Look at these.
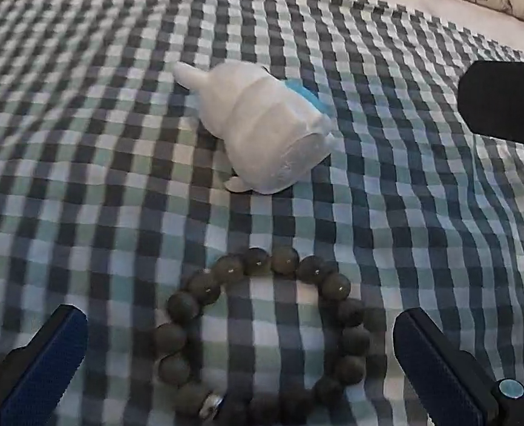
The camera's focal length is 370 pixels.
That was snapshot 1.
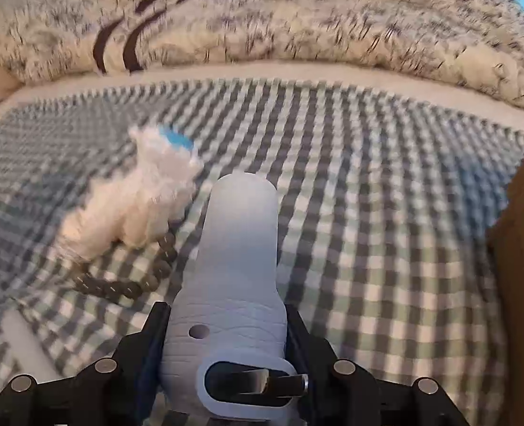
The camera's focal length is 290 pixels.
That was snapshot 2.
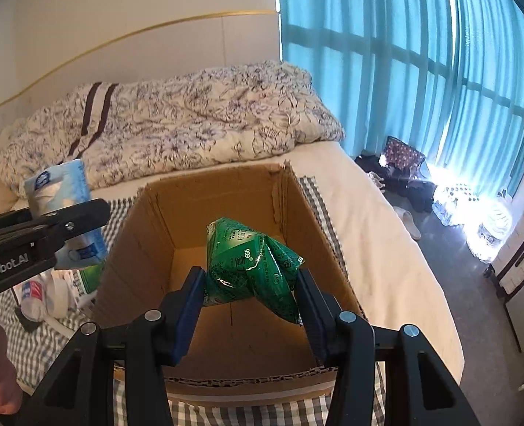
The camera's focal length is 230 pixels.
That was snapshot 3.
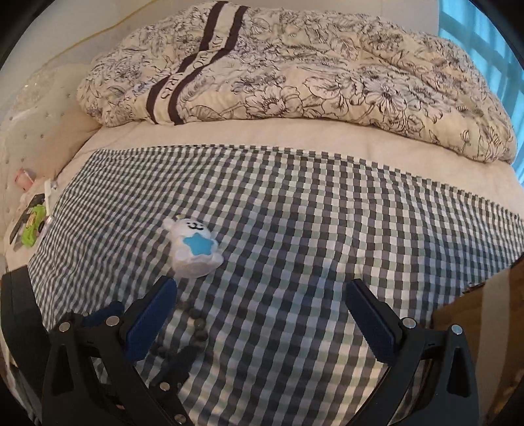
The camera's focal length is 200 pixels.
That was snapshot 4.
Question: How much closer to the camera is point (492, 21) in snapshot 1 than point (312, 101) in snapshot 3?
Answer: 34.0 centimetres

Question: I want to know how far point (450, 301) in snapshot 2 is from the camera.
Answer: approx. 14.7 centimetres

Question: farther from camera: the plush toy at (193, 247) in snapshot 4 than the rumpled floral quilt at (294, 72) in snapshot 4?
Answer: no

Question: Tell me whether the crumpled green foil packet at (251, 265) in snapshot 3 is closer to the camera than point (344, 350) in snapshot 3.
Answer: no

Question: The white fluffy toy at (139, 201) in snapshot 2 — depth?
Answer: approx. 16.4 centimetres

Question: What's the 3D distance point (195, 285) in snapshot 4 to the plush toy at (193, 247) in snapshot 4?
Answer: approx. 5.0 centimetres

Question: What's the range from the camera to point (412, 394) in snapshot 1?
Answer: approx. 13.0 centimetres

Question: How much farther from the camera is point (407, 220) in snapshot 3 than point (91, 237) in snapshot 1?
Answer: 116.1 centimetres

